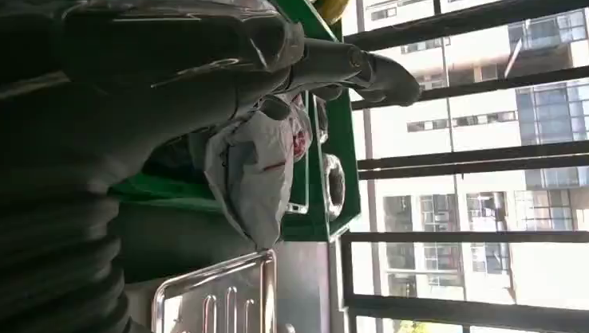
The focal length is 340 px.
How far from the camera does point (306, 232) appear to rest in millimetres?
648

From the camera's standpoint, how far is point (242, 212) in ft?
1.04

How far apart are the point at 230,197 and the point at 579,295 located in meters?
2.30

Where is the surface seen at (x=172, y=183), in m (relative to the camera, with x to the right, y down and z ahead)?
(-0.111, 0.016, 0.320)

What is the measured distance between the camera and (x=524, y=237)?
1969 millimetres

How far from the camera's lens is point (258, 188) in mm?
307

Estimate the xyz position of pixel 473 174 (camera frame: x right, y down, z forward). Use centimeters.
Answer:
(119.4, 5.7, 219.9)

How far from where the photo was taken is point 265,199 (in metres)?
0.31

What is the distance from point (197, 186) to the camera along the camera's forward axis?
0.35 metres

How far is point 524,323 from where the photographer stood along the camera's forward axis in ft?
6.09

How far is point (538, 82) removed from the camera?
6.793ft

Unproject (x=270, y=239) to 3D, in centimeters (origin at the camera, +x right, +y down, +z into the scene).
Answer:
(-2.2, 7.1, 33.7)

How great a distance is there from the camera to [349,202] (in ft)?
2.74
